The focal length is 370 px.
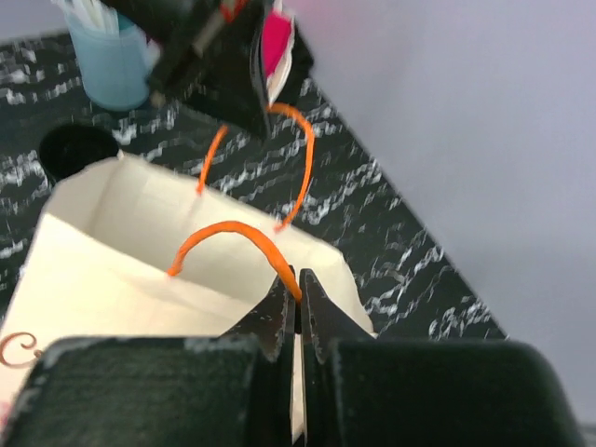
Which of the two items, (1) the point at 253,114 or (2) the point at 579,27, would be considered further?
(2) the point at 579,27

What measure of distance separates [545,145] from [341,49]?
404 millimetres

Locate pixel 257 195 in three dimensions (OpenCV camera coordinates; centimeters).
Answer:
(-7.9, -5.8, 65.7)

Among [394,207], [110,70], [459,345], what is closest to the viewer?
[459,345]

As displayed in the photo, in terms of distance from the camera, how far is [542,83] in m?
0.478

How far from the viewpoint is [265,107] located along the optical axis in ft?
0.912

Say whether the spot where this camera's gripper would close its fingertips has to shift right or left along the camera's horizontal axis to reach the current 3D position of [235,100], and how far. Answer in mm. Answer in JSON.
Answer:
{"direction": "left", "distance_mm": 46}

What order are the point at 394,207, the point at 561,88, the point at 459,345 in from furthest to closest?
the point at 394,207 → the point at 561,88 → the point at 459,345

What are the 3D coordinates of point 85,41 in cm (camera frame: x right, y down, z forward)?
(-30.9, -26.5, 51.4)

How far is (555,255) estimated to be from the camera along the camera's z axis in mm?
577

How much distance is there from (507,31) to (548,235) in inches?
12.19

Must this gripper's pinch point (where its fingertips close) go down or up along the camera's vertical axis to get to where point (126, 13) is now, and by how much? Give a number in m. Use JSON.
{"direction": "up", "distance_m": 0.143}

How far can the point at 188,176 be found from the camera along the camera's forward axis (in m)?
0.626

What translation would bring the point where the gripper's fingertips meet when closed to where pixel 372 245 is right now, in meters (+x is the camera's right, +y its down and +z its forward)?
(0.136, 0.015, 0.550)

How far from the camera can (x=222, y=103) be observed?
0.862 ft

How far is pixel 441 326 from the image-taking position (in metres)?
0.686

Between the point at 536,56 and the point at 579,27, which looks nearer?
the point at 579,27

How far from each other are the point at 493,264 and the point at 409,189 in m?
0.212

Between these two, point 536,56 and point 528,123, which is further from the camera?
point 528,123

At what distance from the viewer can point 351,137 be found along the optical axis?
2.567 feet

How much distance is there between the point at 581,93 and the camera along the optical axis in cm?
45.2

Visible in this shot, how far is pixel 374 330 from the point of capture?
63.7 cm

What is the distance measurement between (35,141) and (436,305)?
743 millimetres

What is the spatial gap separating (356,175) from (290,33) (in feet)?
1.061

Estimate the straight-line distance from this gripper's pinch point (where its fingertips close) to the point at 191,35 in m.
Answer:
0.152

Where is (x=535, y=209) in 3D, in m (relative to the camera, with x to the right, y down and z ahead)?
(0.366, -0.029, 0.564)

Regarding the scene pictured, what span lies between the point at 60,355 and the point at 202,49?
0.218 m
